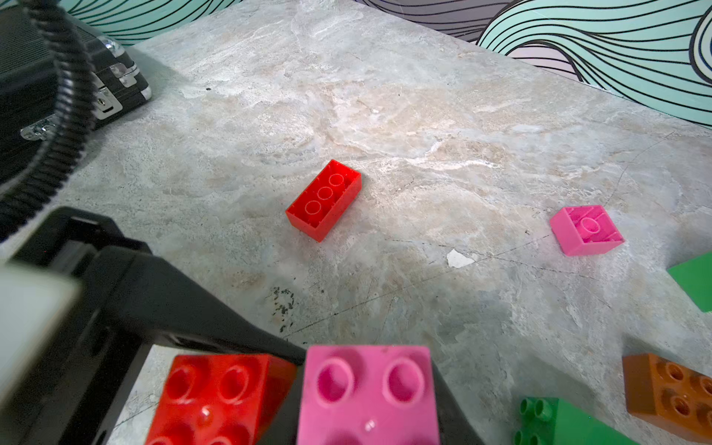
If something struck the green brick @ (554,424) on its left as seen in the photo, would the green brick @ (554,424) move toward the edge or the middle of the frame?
The edge
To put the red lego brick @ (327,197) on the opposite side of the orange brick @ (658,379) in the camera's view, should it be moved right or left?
Right
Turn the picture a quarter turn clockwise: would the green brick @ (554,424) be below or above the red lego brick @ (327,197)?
Below
